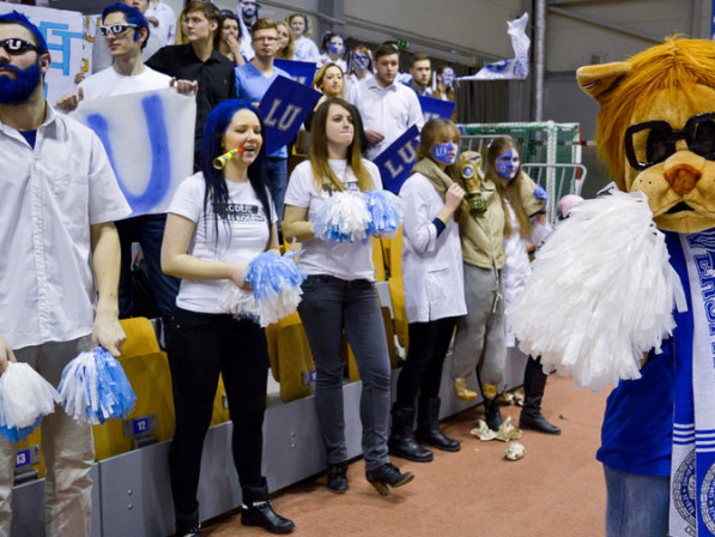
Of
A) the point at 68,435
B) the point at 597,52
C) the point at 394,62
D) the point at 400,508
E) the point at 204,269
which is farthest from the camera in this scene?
the point at 597,52

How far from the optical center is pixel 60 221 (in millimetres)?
2219

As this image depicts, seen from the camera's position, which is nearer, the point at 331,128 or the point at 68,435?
the point at 68,435

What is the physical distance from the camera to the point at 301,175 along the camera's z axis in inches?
133

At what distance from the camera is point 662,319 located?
57.6 inches

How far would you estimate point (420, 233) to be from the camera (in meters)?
3.78

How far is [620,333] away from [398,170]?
3.04 meters

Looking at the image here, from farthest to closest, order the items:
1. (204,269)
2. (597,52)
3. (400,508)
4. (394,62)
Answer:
(597,52) → (394,62) → (400,508) → (204,269)

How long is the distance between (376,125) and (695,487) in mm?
4528

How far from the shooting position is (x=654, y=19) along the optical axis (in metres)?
16.0

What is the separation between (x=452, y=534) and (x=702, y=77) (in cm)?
207

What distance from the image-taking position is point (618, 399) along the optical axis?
1.73 meters

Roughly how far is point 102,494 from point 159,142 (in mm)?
1511

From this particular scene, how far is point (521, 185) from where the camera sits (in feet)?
14.4

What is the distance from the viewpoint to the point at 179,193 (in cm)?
285

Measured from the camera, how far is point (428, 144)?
3.98m

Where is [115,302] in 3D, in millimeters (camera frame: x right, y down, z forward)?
(-664, 94, 2289)

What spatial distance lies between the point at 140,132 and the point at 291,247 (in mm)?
963

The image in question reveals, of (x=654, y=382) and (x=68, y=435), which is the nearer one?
(x=654, y=382)

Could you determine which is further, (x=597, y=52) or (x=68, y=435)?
(x=597, y=52)

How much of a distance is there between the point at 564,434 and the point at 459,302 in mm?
1051

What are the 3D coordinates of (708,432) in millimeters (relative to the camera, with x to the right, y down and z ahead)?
(670, 312, 1560)

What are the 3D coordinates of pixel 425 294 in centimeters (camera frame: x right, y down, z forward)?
(31, 12, 379)
